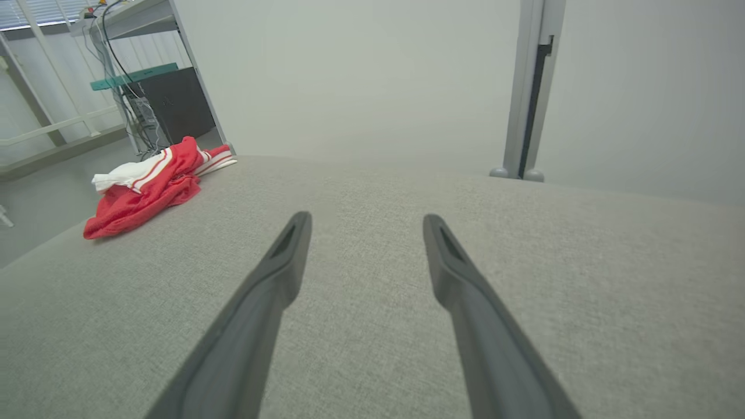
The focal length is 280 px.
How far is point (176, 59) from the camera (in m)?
2.686
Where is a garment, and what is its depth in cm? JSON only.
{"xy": [145, 185], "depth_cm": 38.2}
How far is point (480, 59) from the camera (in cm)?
53.4
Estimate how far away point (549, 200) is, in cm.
30.4
